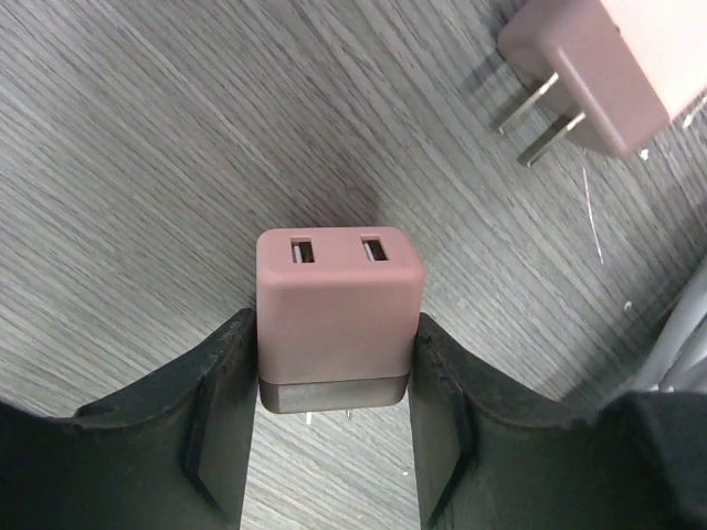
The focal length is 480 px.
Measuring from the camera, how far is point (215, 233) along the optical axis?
0.136m

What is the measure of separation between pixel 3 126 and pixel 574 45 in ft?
0.448

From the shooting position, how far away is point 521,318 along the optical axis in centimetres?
16.8

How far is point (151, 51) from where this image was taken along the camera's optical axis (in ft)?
0.372

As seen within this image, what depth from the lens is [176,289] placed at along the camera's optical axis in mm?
142

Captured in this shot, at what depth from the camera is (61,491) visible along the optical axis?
0.046 metres

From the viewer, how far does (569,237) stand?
0.157 metres

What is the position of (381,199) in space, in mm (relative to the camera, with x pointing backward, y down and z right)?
(-140, -19, 8)

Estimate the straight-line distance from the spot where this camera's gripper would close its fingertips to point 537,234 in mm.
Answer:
72

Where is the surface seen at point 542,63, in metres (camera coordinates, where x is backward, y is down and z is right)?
(-0.112, -0.047, 0.044)

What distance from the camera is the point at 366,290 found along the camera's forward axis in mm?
109

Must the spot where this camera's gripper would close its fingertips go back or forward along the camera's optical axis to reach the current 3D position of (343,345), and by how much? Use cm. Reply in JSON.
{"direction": "back", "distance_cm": 3.4}

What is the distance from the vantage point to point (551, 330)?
0.173 meters

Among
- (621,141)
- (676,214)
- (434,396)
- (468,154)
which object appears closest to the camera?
(434,396)

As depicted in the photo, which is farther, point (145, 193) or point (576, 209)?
point (576, 209)

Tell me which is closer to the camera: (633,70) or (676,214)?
(633,70)

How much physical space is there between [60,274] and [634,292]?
0.616ft

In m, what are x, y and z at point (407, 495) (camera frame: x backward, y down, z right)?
(-0.201, 0.097, 0.023)

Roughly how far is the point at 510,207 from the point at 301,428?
4.21 inches

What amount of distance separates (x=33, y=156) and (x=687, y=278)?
0.210 meters

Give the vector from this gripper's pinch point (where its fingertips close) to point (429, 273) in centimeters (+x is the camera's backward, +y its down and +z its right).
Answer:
(-0.5, -1.6, 3.2)

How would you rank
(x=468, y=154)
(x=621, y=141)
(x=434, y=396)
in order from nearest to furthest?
(x=434, y=396) → (x=621, y=141) → (x=468, y=154)

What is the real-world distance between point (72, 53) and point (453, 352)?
0.373 ft

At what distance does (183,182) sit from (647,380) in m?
0.161

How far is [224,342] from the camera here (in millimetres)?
113

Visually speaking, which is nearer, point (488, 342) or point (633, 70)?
point (633, 70)

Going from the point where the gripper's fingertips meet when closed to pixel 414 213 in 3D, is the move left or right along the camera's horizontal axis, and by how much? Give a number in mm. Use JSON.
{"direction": "right", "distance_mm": 26}
